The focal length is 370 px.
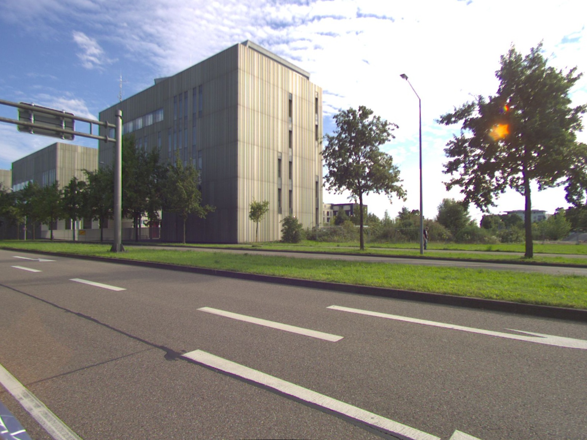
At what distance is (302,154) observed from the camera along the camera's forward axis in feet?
175

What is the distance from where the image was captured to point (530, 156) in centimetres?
1979

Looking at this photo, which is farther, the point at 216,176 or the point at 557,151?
the point at 216,176

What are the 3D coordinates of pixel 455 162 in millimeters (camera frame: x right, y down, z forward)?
(9372, -3242, 21675)

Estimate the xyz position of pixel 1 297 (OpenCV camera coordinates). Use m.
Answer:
(-6.25, 1.62, 7.59)

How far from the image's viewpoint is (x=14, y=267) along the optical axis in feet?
45.4

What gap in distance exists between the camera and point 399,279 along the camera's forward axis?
8502 mm

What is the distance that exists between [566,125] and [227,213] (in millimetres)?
33721

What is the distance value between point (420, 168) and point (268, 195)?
2666cm

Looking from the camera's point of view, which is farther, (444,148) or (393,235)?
(393,235)

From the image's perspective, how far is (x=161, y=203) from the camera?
47097mm

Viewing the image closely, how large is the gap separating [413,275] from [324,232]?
4325 cm

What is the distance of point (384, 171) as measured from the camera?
24.0m

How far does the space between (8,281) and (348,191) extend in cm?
2128

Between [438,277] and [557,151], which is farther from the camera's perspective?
[557,151]

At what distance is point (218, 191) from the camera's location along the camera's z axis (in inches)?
1774

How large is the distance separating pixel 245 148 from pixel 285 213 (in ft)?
35.1

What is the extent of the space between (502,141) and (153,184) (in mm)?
38863

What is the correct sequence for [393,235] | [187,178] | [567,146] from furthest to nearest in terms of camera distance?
1. [393,235]
2. [187,178]
3. [567,146]

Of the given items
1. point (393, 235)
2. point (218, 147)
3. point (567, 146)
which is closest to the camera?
point (567, 146)

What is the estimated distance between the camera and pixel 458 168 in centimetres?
2179

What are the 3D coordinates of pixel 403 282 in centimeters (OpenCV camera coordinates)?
(236, 130, 796)

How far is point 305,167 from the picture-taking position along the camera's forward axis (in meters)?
53.6
